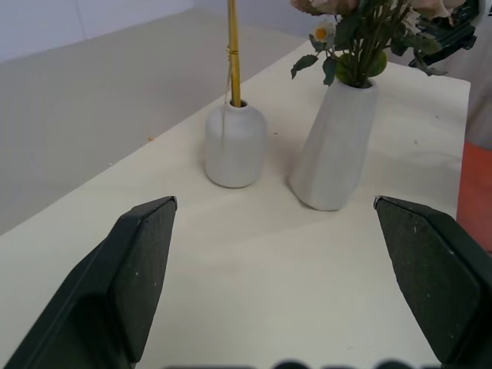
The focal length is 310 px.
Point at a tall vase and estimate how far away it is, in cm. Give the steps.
Position in the image: (325, 177)
Opposite edges: (312, 206), (363, 89)
Size in pixels = √((363 − 312)² + (206 − 89)²) = 128 px
Real size ≈ 13.3 cm
Depth = focal length × real size / size in pixels = 310 × 13.3 / 128 = 32.2 cm
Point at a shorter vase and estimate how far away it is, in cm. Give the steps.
Position in the image: (236, 134)
Opposite edges: (205, 144), (266, 144)
Size in pixels = 266 − 205 = 61 px
Real size ≈ 6.6 cm
Depth = focal length × real size / size in pixels = 310 × 6.6 / 61 = 33.5 cm
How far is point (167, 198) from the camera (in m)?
0.10
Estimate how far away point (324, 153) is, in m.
0.30
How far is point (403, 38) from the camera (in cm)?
23.3
